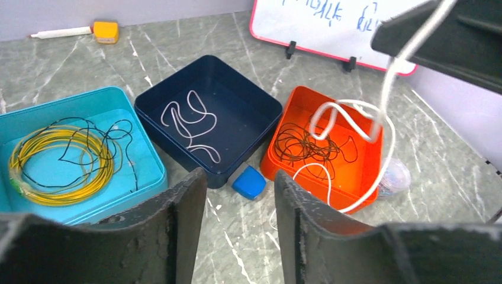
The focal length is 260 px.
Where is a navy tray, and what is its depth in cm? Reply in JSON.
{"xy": [246, 109], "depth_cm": 49.8}
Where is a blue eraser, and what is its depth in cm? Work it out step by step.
Location: (246, 181)
Endpoints: (238, 192), (258, 171)
Apparent span = sqrt((258 - 238)**2 + (192 - 171)**2) = 29 px
True span ~ 4.6 cm
Distance from the camera = focal length * true span / apparent span = 260 * 4.6 / 29 = 41.2 cm
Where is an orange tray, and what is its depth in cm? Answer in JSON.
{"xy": [354, 174], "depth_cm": 47.3}
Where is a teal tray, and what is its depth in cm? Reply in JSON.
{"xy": [102, 106], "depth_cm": 41.1}
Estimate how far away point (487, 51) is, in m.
0.121
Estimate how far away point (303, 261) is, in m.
0.070
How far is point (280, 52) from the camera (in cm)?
62.0
